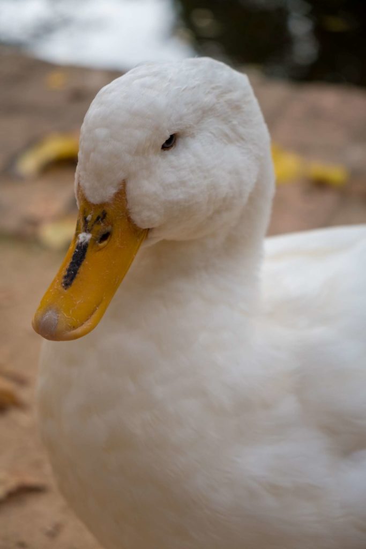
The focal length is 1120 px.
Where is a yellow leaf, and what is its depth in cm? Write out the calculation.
Position in the image: (46, 154)
Edges: (14, 170), (77, 138)
Span in the image = sqrt((77 - 14)^2 + (170 - 138)^2) = 71 px
Real span ≈ 4.7 cm
Distance = focal length * real span / span in the image = 1120 * 4.7 / 71 = 74.1 cm
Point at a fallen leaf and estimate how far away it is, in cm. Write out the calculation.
Position in the image: (305, 169)
Edges: (273, 160), (348, 179)
Span in the image = sqrt((348 - 273)^2 + (179 - 160)^2) = 77 px
Real span ≈ 5.0 cm
Distance = focal length * real span / span in the image = 1120 * 5.0 / 77 = 72.7 cm
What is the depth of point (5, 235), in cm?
66.3
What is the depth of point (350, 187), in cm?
71.3
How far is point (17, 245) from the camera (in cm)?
65.5
